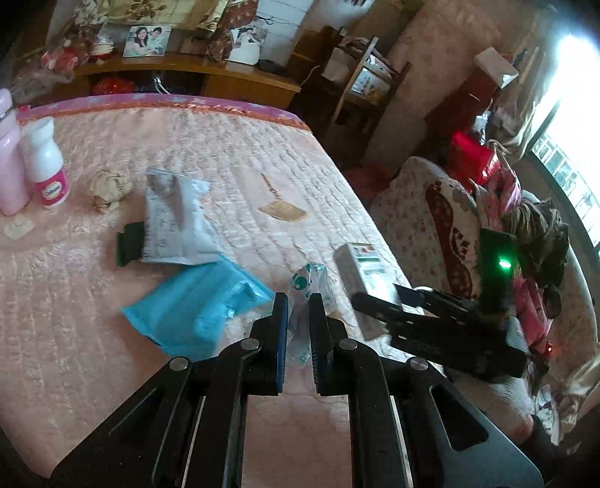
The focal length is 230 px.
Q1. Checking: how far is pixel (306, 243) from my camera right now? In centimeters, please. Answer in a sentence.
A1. It's about 30.3 cm away.

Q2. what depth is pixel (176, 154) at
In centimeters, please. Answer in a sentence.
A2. Its depth is about 30.5 cm.

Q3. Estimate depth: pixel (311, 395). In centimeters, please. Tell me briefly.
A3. About 18.3 cm.

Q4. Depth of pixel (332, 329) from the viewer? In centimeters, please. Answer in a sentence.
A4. I'd say 9.1 cm.

